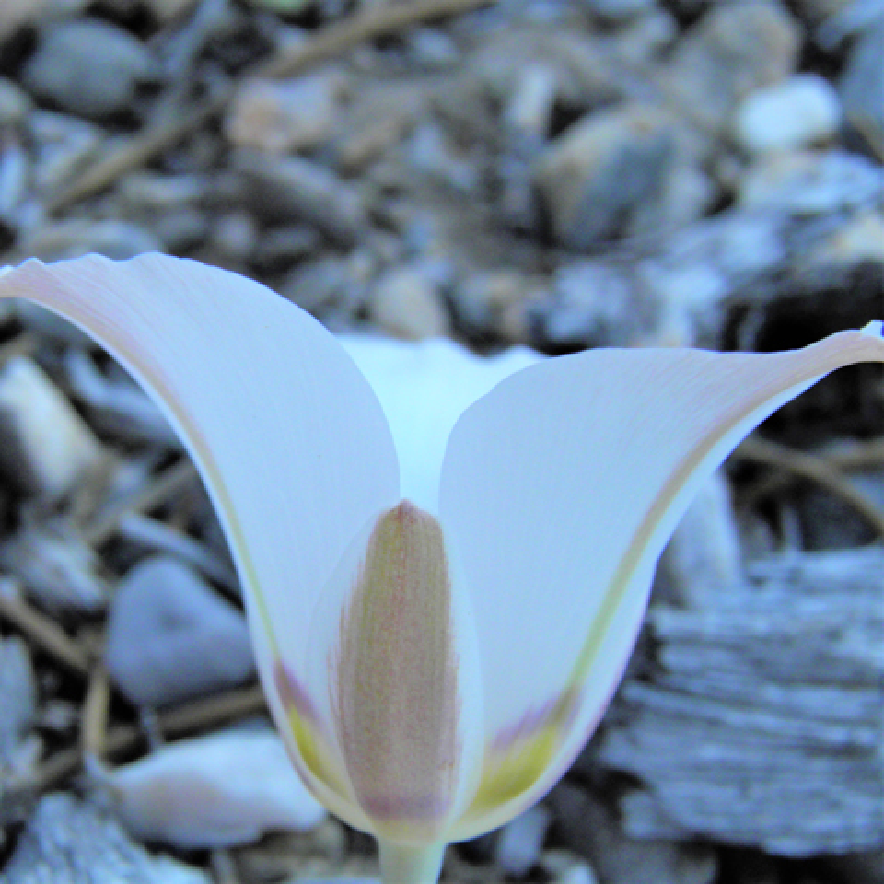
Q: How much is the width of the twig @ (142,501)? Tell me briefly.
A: Side to side, the width of the twig @ (142,501) is about 0.2 cm.
